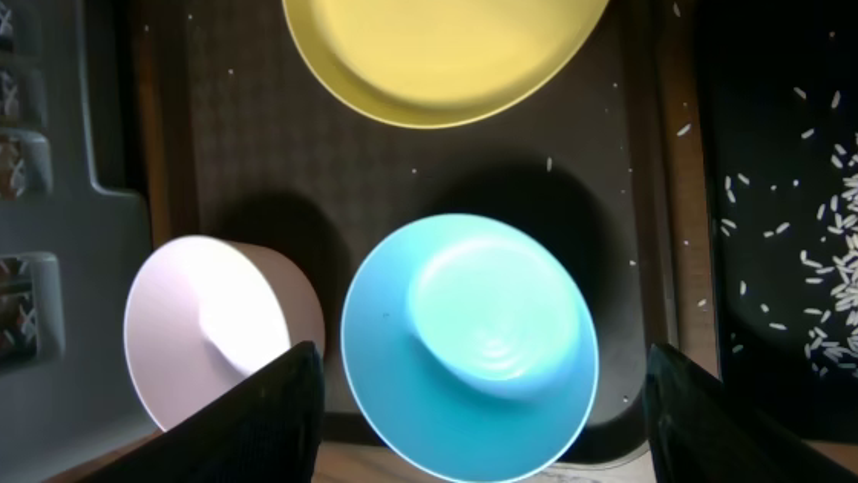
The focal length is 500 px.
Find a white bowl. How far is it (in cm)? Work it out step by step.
Pixel: (222, 308)
Endpoints: (126, 357), (299, 270)
Size in the image = sqrt((299 - 126)**2 + (357 - 270)**2) = 194 px
Real size ~ 11.3 cm
Depth = focal length * real size / size in the image = 500 * 11.3 / 194 = 29.1 cm
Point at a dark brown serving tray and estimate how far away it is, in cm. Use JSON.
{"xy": [287, 175], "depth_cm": 30.1}
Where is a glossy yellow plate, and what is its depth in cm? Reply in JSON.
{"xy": [443, 17], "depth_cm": 26.4}
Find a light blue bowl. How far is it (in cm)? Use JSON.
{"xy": [471, 347], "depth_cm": 26.4}
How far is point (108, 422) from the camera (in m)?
0.309
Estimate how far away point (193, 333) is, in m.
0.312
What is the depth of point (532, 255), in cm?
24.9
